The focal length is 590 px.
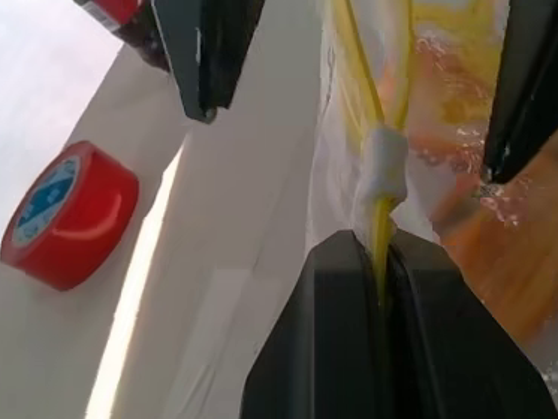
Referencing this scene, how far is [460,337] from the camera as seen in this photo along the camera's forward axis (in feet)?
0.22

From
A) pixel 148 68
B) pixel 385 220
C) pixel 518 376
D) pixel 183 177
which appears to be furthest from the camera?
pixel 148 68

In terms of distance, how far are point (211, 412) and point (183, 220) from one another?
152mm

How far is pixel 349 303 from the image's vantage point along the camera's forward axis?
71mm

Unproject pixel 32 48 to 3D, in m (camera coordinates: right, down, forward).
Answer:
(-0.351, -0.230, 0.854)

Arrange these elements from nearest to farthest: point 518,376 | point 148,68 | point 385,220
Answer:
point 518,376
point 385,220
point 148,68

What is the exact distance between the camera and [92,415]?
348 mm

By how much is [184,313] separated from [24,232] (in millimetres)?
196

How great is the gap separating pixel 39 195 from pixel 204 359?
0.879 feet

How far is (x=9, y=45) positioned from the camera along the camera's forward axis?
2.735ft

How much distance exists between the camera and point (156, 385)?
1.048ft

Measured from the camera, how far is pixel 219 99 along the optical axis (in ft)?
0.30

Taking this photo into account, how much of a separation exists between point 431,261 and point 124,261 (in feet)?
1.21

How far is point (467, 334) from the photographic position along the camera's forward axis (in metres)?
0.07

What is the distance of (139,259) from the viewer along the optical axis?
1.349 feet

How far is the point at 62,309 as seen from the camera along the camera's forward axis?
1.488 feet

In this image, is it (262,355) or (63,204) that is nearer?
(262,355)

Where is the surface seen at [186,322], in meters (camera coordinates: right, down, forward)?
(-0.051, 0.062, 0.330)

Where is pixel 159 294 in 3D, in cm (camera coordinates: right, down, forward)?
(-7.3, 5.2, 36.9)

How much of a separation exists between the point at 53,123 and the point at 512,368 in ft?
2.94

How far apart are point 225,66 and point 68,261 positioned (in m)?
0.39

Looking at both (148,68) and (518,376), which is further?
(148,68)
